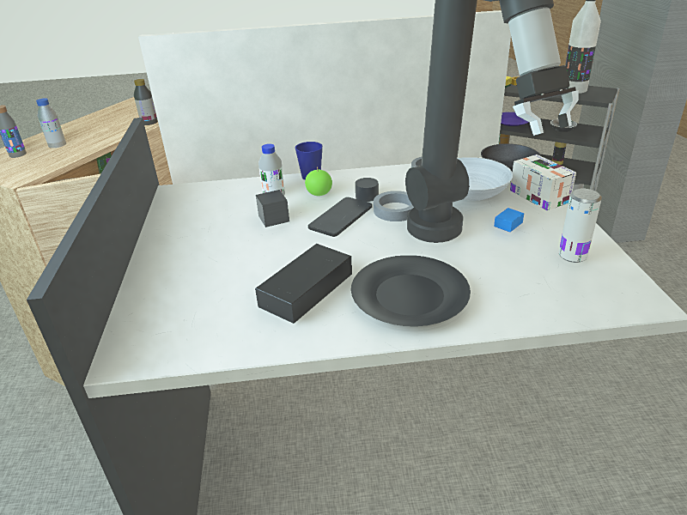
- the cylinder seen at (367, 189) or the spot at (373, 311) nearer to camera
- the spot at (373, 311)
- Can you tell how far the bottle seen at (270, 170) is from the camera?
- 1.29 m
- What's the distance to the spot at (420, 511) from the camera position?
- 1.48 m
- The spot at (477, 147) or the plate seen at (410, 290), farther from camera?
- the spot at (477, 147)
